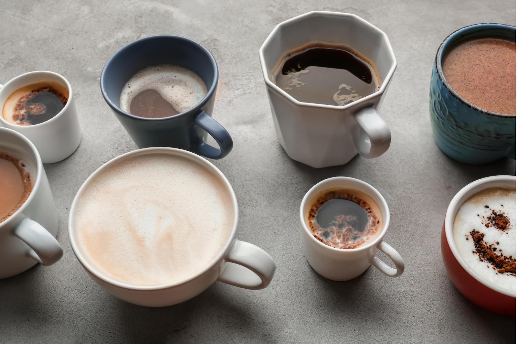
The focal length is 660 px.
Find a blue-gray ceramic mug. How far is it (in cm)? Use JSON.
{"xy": [175, 124], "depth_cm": 46.2}
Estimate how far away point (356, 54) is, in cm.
50.7
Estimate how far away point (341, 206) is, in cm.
47.0
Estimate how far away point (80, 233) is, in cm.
41.8
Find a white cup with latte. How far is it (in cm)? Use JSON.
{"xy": [163, 229], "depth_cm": 42.5}
